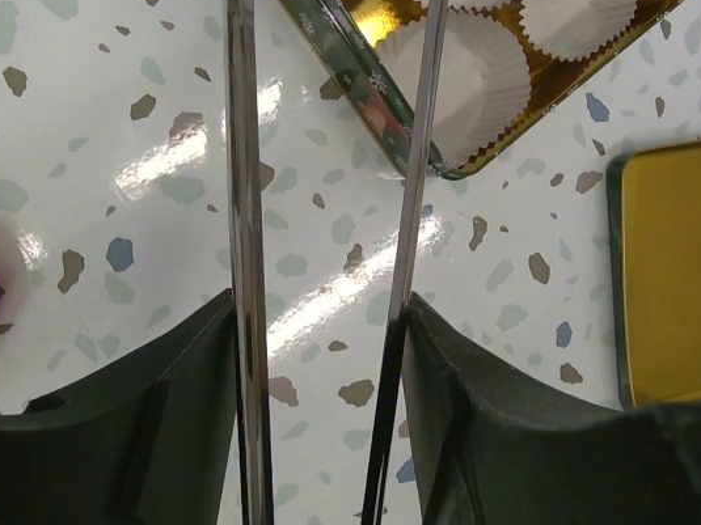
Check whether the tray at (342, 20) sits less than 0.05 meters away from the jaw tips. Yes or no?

no

